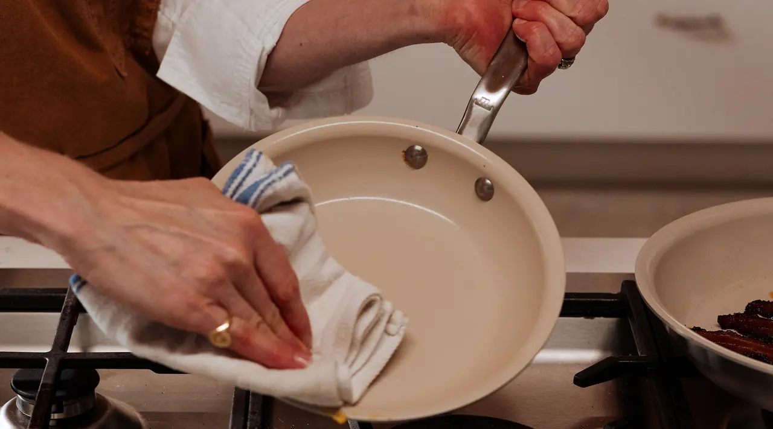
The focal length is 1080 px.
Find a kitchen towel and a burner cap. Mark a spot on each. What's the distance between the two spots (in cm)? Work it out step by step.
Kitchen towel: at (323, 294), depth ~ 78.0 cm
Burner cap: at (63, 385), depth ~ 83.7 cm
Offset in the image plane ~ 21.9 cm
Depth offset = 83.7 - 78.0 = 5.7 cm
Distance = sqrt(offset in the image plane**2 + depth offset**2) = sqrt(21.9**2 + 5.7**2) = 22.6 cm
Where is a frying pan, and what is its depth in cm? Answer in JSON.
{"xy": [436, 244], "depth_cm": 88.9}
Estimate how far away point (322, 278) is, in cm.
77.9
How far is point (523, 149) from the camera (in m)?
1.154
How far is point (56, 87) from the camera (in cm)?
91.3
